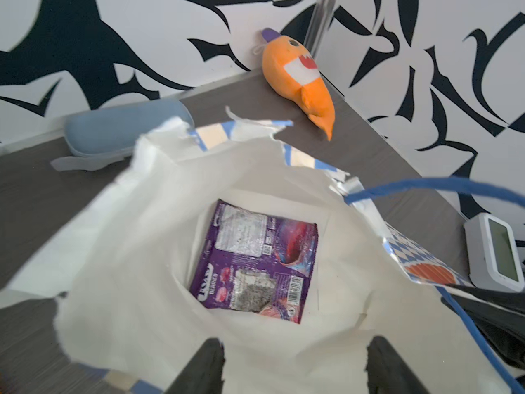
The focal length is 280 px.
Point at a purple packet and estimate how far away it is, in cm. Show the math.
Pixel: (254, 268)
Opposite edges: (202, 250), (310, 278)
Apparent size = √((310 − 202)² + (278 − 250)²) = 112 px
True size ≈ 14.4 cm
Depth = focal length × true size ÷ apparent size = 280 × 14.4 ÷ 112 = 36.0 cm
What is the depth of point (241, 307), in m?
0.333
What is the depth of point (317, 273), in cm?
37.4
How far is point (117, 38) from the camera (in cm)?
43.1
